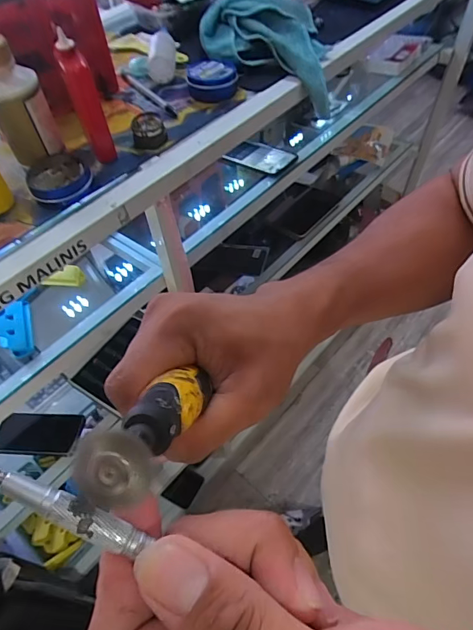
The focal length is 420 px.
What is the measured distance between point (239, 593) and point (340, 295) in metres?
0.194

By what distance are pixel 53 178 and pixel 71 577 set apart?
820mm

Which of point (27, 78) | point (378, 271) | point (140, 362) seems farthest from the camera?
point (27, 78)

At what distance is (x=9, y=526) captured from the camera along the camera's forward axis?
66.5 centimetres

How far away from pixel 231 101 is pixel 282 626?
534mm

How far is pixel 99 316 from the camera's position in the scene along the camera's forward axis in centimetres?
58.0

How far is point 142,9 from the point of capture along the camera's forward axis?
1.919 ft

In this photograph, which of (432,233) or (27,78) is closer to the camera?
(432,233)

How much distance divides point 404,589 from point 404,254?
21.6cm

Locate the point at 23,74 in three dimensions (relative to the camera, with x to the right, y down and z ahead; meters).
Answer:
(-0.196, -0.220, 0.383)

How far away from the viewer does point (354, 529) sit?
292mm

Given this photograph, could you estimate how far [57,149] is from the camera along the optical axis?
43.6 centimetres

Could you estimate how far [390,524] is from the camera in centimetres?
25.0

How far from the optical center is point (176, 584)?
11.6 cm

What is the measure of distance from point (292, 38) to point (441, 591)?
23.79 inches

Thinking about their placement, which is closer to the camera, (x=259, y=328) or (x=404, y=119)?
(x=259, y=328)

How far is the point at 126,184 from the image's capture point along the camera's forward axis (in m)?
0.435

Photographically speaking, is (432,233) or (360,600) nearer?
(360,600)

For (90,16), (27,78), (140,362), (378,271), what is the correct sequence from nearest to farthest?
(140,362), (378,271), (27,78), (90,16)

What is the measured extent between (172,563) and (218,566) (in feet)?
0.043

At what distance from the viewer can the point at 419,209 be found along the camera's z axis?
0.340m

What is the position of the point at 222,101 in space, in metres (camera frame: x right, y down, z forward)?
(-0.017, -0.262, 0.512)

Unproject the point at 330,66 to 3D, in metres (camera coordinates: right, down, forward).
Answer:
(0.132, -0.346, 0.582)
